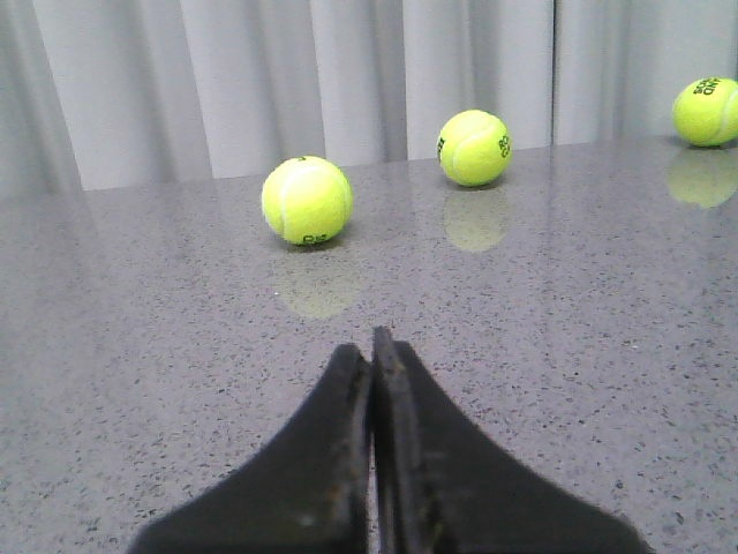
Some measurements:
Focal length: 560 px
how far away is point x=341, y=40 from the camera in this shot 605 mm
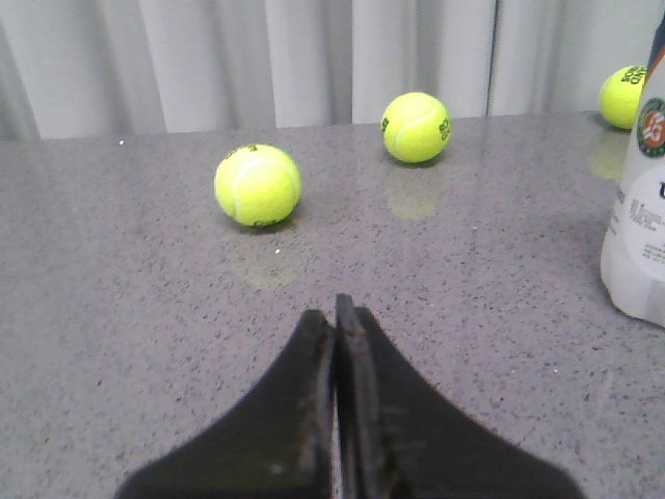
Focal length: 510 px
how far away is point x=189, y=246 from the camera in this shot 402 mm
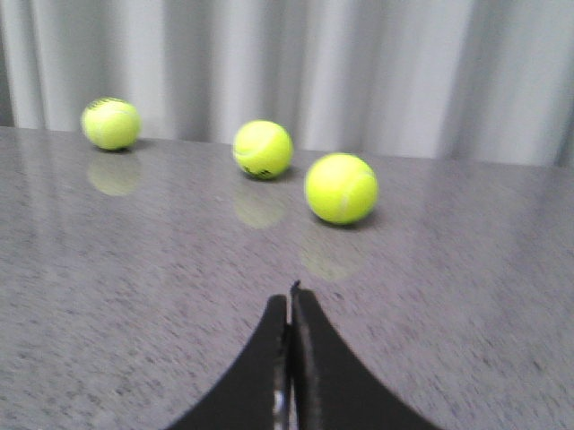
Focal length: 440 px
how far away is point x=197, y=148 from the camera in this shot 616 mm
